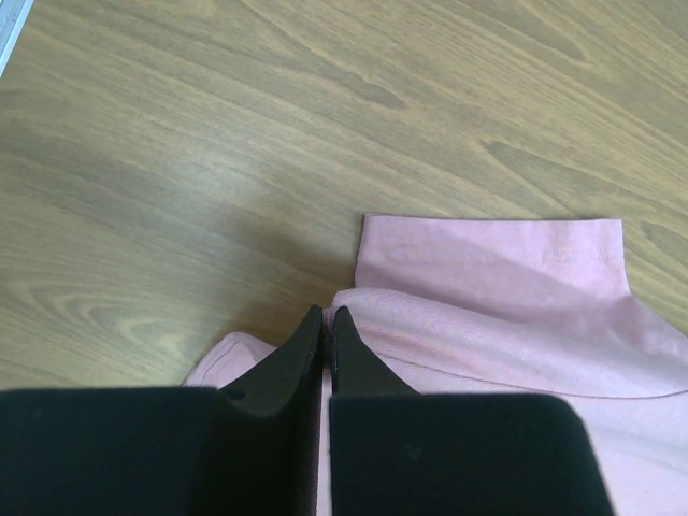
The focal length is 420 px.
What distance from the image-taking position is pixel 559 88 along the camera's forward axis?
0.244 meters

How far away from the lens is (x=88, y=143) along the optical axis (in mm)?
201

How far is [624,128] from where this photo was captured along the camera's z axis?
256 millimetres

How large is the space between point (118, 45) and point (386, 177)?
0.479ft

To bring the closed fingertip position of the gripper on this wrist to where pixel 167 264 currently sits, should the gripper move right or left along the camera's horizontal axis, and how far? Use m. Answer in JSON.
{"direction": "left", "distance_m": 0.086}

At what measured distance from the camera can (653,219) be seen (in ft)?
0.878

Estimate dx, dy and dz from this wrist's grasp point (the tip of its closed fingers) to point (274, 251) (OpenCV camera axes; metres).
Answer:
(-0.033, -0.023, 0.075)

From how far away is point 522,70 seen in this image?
0.783 ft

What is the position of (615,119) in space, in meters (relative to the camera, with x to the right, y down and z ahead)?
(0.164, -0.088, 0.254)

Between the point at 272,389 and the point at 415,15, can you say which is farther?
the point at 415,15

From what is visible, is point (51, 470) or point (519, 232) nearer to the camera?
point (51, 470)

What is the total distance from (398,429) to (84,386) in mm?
234

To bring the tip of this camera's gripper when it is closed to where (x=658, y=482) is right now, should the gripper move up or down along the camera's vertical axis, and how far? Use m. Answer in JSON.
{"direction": "down", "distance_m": 0.134}

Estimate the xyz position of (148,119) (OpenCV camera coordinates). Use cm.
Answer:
(-9.7, -7.1, 20.5)

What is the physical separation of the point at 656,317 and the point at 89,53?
358 millimetres

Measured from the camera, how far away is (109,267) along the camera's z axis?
0.209 metres

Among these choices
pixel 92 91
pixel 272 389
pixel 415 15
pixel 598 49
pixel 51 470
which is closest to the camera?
pixel 51 470

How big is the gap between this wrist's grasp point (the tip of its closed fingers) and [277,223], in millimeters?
88

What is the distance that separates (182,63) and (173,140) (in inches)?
1.47

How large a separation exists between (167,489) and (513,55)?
270 millimetres

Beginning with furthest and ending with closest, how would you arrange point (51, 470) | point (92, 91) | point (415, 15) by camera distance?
point (415, 15)
point (92, 91)
point (51, 470)

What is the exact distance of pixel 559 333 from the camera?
0.837 ft

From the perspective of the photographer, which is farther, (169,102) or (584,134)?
(584,134)

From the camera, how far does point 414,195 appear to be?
0.235 m

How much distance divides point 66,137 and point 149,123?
39 millimetres

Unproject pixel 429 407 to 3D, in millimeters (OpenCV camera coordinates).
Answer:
(6, 11, 32)

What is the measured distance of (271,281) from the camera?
22.6 centimetres
